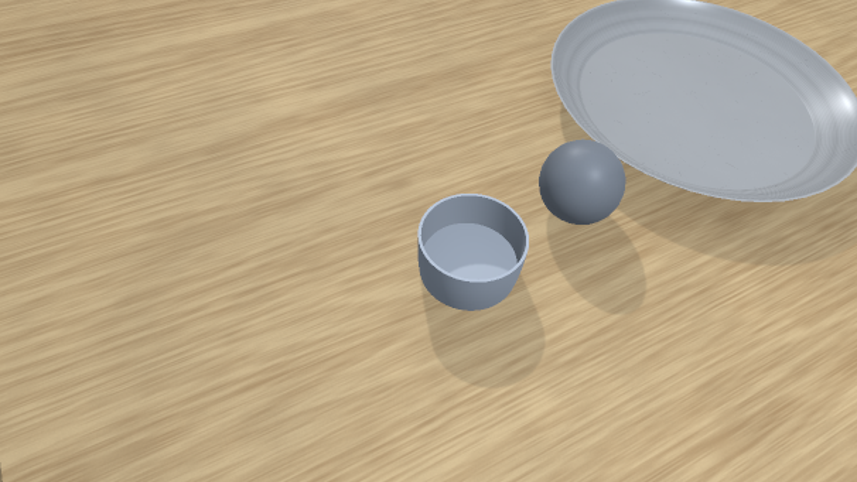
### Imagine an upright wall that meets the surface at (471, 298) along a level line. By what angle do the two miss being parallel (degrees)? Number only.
4

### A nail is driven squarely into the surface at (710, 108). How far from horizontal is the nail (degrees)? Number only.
90

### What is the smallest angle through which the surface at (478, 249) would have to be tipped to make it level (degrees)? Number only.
0

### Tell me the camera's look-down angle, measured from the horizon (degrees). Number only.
53

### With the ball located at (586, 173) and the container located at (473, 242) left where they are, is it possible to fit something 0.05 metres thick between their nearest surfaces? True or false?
false

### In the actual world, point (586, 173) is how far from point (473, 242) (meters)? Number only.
0.06

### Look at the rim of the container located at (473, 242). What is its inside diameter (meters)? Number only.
0.05

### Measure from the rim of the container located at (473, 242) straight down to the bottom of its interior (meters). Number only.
0.02

